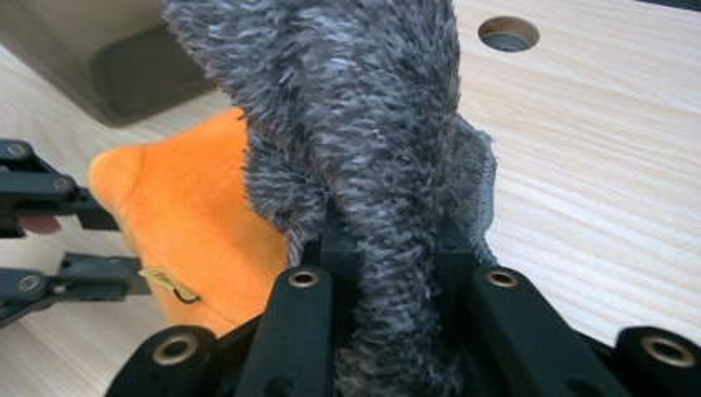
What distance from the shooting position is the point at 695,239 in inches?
7.90

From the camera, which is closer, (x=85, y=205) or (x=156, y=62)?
(x=85, y=205)

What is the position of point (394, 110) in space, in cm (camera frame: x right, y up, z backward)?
(0.9, 1.8, -7.5)

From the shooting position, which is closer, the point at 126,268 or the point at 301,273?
the point at 301,273

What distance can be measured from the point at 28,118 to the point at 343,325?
367mm

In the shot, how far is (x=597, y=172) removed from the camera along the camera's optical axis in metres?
0.23

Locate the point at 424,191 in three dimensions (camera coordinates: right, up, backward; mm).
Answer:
(16, 2, -79)

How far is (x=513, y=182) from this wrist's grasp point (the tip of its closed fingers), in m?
0.15

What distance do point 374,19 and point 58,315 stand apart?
0.25 m

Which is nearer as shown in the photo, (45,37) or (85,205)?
(85,205)

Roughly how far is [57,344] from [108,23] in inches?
7.67

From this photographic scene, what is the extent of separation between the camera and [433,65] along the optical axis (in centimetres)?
7.6

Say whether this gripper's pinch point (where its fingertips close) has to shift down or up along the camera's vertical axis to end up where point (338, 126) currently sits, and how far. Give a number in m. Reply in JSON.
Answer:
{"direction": "up", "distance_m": 0.022}

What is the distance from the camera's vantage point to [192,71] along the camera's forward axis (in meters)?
0.28

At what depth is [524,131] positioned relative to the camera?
0.25 m

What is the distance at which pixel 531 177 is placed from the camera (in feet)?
0.76

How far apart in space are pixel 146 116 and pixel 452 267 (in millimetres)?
295

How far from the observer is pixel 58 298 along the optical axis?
0.459 feet

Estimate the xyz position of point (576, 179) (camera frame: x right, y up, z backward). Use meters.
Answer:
(0.144, 0.012, -0.227)

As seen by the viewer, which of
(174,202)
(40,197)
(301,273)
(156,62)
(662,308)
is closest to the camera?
(301,273)

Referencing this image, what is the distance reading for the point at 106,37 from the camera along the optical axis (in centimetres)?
23.0

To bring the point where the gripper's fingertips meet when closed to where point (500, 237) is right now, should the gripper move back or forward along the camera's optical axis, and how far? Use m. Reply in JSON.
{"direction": "forward", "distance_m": 0.099}

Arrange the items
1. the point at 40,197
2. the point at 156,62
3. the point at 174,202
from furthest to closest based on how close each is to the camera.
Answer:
the point at 156,62
the point at 40,197
the point at 174,202

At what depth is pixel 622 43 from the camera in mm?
287

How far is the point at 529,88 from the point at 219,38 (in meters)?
0.26

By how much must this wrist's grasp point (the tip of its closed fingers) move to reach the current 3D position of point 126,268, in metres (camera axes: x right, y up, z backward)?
(-0.099, -0.022, -0.032)

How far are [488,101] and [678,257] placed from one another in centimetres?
14.8
